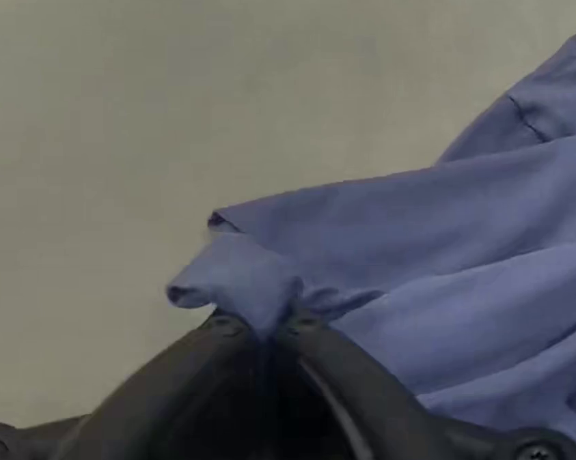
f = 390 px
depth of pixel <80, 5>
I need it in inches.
11.7in
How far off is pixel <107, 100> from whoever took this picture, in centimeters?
23.7cm
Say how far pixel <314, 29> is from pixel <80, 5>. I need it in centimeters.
23.8cm
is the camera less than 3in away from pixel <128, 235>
No
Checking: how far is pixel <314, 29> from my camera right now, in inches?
10.0in
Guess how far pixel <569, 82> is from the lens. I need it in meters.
0.180m
